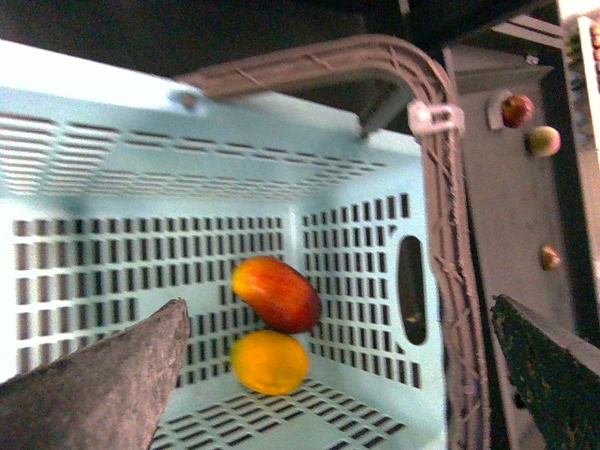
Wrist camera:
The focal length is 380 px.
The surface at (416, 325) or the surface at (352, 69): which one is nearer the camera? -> The surface at (352, 69)
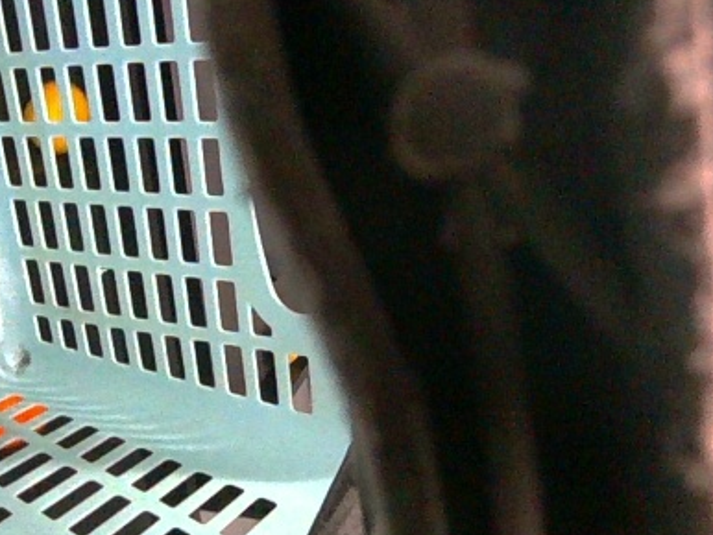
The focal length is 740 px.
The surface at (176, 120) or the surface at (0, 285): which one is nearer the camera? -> The surface at (176, 120)
